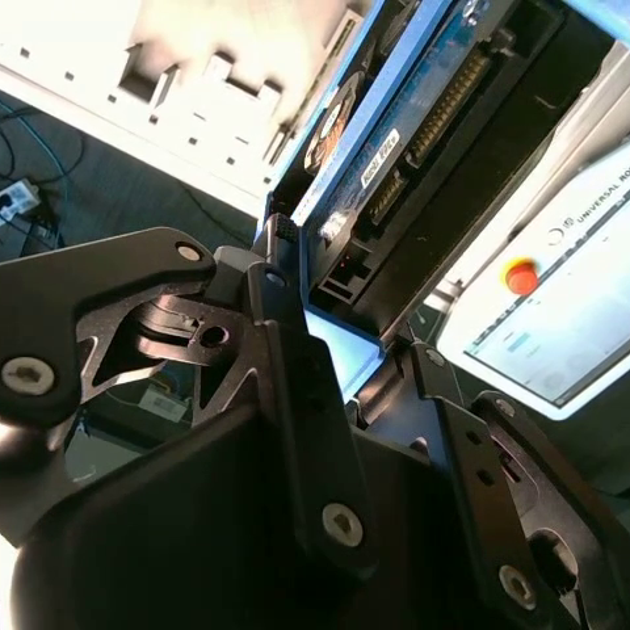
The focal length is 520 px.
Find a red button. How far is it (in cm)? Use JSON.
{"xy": [521, 278], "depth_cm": 50.9}
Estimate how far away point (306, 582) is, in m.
0.062
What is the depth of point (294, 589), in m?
0.063
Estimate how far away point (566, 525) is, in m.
0.101
